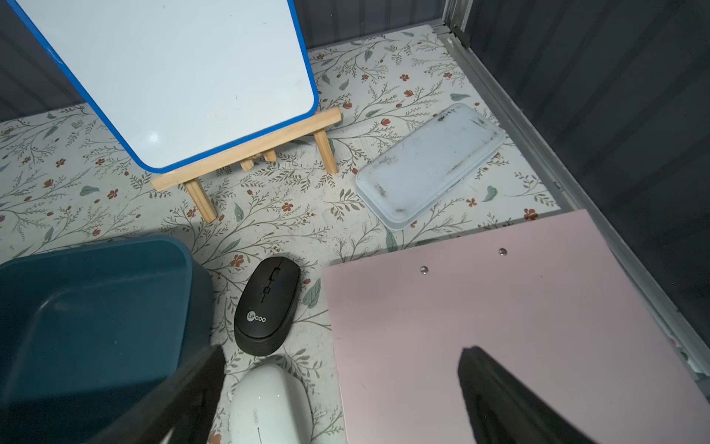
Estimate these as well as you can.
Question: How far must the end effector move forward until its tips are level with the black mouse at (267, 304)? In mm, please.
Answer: 132 mm

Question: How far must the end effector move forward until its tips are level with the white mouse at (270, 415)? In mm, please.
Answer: 58 mm

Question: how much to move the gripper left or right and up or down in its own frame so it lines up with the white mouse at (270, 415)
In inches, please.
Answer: 2.6 in to the left, 5.9 in down

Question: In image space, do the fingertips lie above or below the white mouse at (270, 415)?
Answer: above

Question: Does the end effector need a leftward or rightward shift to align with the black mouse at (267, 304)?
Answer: left

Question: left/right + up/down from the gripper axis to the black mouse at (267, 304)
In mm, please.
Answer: 82 mm to the left, 103 mm down

